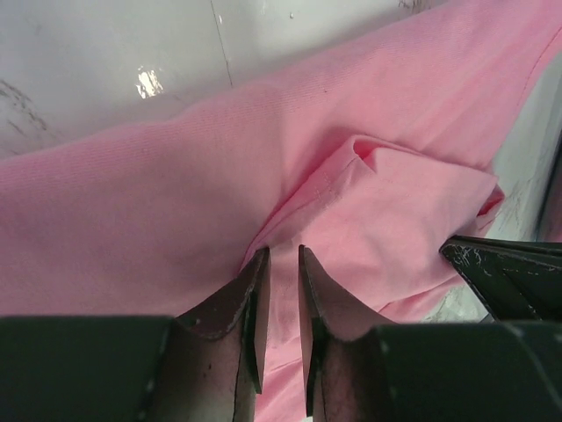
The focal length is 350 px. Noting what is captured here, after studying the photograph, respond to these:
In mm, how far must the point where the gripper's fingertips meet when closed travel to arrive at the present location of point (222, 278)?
27

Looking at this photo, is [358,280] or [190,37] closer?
[190,37]

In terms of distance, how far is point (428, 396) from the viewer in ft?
0.101

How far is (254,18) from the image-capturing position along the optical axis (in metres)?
0.109

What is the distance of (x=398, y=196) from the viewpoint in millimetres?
179

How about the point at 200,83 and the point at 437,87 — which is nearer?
the point at 200,83

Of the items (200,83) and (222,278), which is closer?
(200,83)

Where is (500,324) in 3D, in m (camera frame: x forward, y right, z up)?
(0.035, 0.022, -0.012)

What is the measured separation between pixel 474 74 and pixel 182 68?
14.0 cm

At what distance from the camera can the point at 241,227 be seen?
5.13 inches

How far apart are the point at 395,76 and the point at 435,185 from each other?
79 millimetres

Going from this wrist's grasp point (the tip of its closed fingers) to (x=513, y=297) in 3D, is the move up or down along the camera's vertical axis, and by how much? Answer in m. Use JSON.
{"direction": "down", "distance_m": 0.037}

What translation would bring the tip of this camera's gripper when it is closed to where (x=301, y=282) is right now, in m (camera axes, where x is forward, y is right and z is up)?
(-0.030, 0.007, -0.006)

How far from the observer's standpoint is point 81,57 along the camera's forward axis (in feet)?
0.286

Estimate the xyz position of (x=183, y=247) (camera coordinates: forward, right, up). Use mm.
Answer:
(120, -36, -12)

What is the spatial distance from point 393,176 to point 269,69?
0.080 meters

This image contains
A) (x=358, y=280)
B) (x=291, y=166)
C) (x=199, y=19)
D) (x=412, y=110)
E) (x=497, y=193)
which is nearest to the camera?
(x=199, y=19)

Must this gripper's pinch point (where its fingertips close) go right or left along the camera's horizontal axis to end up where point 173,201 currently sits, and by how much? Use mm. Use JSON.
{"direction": "left", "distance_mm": 34}

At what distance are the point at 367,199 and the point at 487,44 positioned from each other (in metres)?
0.089

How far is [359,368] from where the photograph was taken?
39 mm

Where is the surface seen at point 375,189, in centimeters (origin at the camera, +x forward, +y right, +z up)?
(16.3, 4.2, 1.1)

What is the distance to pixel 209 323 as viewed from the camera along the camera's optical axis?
73 millimetres

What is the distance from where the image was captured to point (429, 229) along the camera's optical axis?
0.710 ft

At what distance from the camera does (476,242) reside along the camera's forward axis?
0.802 ft

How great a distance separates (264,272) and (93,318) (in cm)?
8.8

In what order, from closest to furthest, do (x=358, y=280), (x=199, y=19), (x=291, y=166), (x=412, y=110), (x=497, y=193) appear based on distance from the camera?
1. (x=199, y=19)
2. (x=291, y=166)
3. (x=412, y=110)
4. (x=358, y=280)
5. (x=497, y=193)

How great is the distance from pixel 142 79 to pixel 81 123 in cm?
2.1
